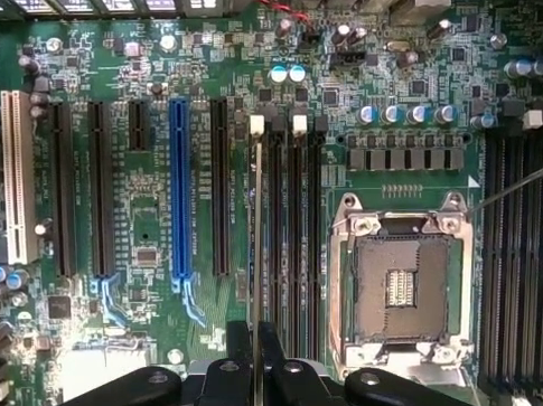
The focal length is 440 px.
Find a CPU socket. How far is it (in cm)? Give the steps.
Location: (402, 286)
Endpoints: (329, 288), (470, 288)
Apparent span = 470 - 329 = 141 px
True span ~ 7.6 cm
Depth = focal length * true span / apparent span = 440 * 7.6 / 141 = 23.7 cm
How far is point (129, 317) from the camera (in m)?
0.236
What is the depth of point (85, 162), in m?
0.229
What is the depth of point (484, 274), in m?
0.234
